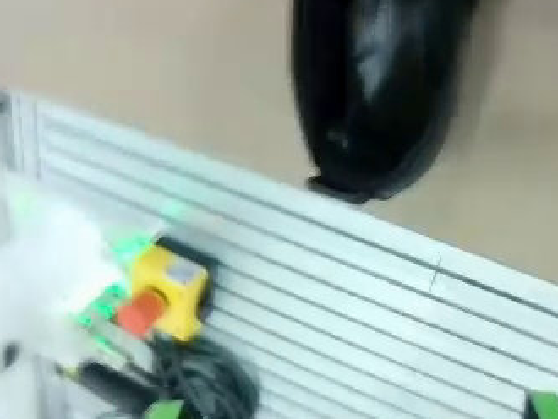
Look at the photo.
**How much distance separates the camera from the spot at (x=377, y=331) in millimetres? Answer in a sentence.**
Measured from the camera, the spot at (x=377, y=331) is 575 millimetres away.

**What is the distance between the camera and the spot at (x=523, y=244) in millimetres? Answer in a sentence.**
In this image, the depth of the spot at (x=523, y=244) is roughly 325 millimetres.

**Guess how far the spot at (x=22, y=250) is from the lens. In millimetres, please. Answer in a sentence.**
Measured from the camera, the spot at (x=22, y=250) is 623 millimetres away.

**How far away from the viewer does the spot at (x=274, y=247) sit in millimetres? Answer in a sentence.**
The distance between the camera and the spot at (x=274, y=247) comes out to 590 millimetres.

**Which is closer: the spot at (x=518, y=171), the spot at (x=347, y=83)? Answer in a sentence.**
Depth-wise, of the spot at (x=518, y=171) and the spot at (x=347, y=83), the nearer is the spot at (x=347, y=83).

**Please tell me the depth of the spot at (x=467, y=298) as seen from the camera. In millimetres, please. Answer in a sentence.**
Measured from the camera, the spot at (x=467, y=298) is 511 millimetres away.

